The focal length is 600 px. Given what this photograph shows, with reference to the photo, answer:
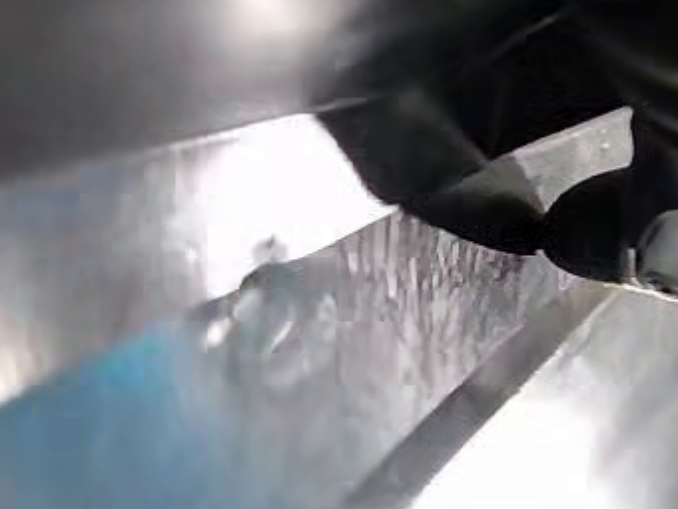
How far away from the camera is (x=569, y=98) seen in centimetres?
9.4

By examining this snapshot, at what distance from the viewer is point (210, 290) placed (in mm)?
80

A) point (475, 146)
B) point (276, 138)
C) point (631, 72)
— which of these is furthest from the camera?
point (475, 146)

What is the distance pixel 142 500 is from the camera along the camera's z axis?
0.08 m

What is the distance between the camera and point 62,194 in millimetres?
71

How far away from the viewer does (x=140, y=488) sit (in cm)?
7.6

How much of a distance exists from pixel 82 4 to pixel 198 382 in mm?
49

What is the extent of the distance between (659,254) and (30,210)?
0.256ft

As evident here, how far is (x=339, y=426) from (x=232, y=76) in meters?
0.05

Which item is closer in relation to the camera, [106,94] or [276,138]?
[106,94]

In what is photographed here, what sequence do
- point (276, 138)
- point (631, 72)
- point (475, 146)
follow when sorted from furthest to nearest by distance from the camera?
1. point (475, 146)
2. point (276, 138)
3. point (631, 72)

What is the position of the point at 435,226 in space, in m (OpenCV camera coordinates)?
(0.016, -0.004, 0.100)

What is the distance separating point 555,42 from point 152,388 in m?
0.07

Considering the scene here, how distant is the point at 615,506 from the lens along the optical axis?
0.402 feet

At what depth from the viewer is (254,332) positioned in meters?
0.09

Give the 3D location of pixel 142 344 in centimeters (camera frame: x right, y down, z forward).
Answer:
(-2.5, 1.2, 7.8)

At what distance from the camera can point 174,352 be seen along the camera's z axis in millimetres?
79

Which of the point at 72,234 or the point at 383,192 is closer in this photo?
the point at 72,234

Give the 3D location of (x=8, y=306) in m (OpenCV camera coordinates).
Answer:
(-0.037, 0.006, 0.068)

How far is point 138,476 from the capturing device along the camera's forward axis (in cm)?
7.6

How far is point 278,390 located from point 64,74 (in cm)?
5.0

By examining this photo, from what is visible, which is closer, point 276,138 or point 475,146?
point 276,138
